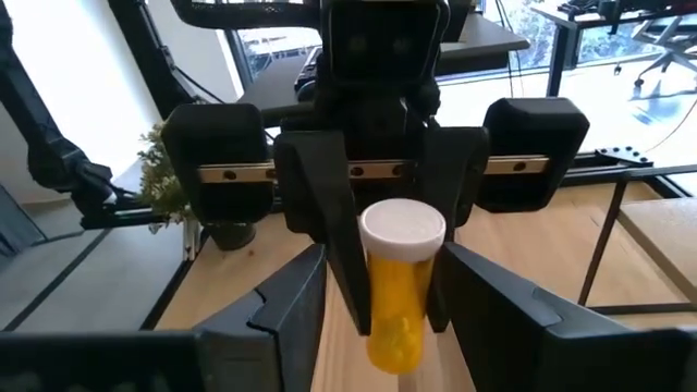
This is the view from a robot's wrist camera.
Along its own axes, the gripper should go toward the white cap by 0.4 cm right and 0.9 cm up.
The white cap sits 11.0 cm from the camera.
